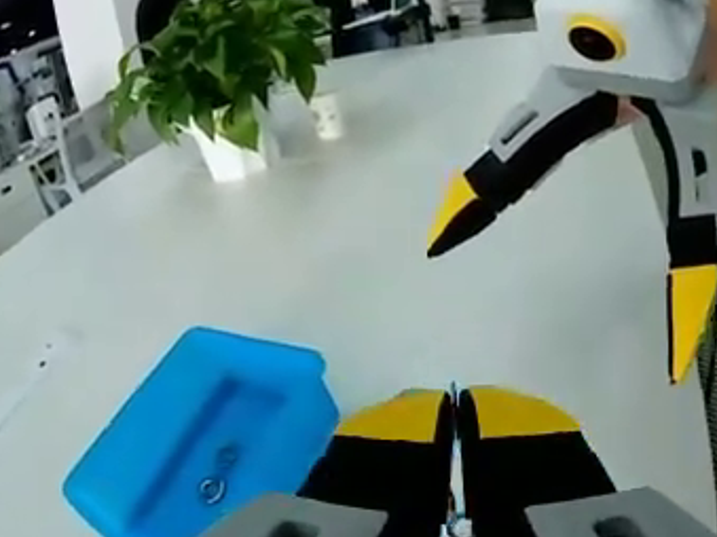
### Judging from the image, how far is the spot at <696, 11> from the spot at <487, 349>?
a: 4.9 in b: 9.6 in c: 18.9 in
b

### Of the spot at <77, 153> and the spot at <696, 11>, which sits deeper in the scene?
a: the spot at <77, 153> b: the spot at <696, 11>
a

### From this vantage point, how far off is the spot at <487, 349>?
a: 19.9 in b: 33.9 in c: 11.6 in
c

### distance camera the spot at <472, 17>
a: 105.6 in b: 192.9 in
b

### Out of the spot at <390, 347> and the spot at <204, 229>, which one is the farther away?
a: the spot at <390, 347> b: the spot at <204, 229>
b

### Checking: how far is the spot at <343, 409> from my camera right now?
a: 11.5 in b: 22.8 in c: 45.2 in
a

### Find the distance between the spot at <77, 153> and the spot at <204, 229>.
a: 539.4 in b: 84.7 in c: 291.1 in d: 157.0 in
b

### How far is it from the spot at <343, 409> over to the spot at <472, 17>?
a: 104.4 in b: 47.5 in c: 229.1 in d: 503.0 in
c

